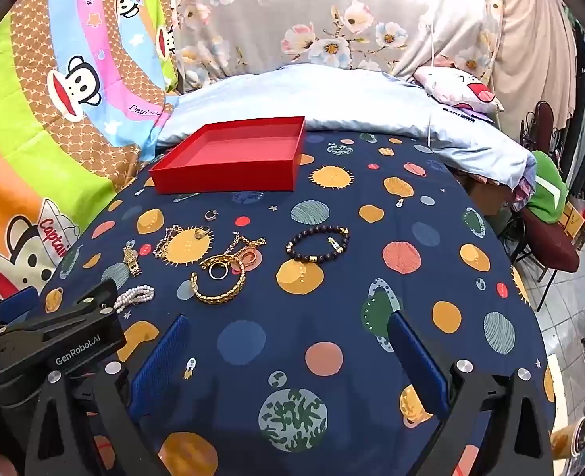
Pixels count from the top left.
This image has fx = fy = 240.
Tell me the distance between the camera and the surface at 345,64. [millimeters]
Roughly 1042mm.
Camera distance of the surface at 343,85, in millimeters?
Roughly 898mm.
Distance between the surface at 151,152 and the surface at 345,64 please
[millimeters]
Roughly 1072mm.
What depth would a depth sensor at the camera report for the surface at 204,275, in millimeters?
Roughly 251mm.
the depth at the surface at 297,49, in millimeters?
Roughly 989mm.
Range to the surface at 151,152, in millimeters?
Roughly 529mm.
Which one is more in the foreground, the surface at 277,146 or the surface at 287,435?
The surface at 287,435.
